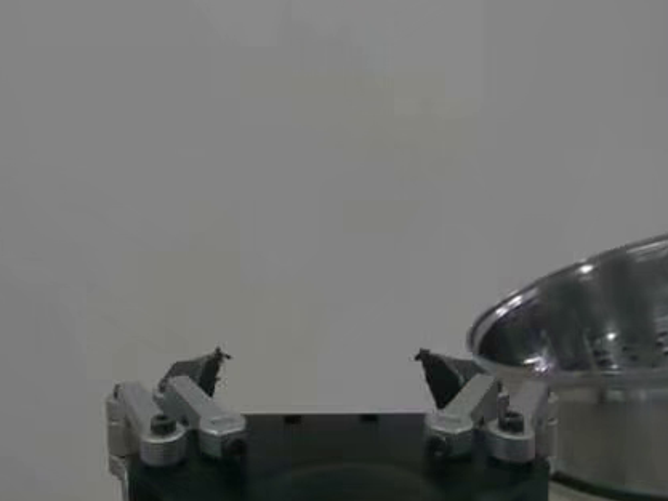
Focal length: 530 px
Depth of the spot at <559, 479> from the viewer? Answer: About 31.9 cm
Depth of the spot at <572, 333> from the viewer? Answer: About 47.1 cm
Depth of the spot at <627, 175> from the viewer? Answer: About 65.9 cm
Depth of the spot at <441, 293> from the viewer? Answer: About 64.2 cm
